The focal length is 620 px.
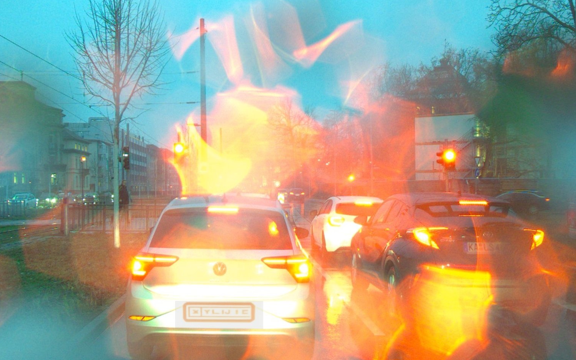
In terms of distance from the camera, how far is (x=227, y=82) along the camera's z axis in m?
31.4

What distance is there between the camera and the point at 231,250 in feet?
16.8

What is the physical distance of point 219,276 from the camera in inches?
200

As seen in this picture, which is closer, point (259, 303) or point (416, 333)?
point (259, 303)

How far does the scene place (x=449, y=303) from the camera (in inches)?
262

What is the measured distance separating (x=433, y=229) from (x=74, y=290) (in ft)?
16.0

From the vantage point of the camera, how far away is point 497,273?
6680mm

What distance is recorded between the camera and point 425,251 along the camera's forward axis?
271 inches

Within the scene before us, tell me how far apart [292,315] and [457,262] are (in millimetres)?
2431

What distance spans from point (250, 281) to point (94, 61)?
397 inches

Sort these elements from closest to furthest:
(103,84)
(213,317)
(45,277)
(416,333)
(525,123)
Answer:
(213,317) → (416,333) → (45,277) → (103,84) → (525,123)

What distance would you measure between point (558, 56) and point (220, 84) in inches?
771

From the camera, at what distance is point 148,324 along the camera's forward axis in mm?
5000

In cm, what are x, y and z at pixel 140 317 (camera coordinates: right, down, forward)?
(-121, 107, 498)

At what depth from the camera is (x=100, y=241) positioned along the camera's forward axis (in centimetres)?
1681

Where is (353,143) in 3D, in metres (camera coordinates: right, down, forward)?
(1.47, -0.77, 13.90)

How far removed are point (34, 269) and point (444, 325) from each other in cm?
772

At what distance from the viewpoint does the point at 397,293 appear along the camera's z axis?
687 centimetres

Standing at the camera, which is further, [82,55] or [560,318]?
[82,55]

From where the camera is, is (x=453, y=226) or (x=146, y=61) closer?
(x=453, y=226)

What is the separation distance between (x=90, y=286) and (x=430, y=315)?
16.0 ft

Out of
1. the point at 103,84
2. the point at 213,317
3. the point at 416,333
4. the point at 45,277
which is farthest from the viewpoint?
the point at 103,84

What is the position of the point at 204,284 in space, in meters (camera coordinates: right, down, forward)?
(-0.70, 0.83, 5.09)
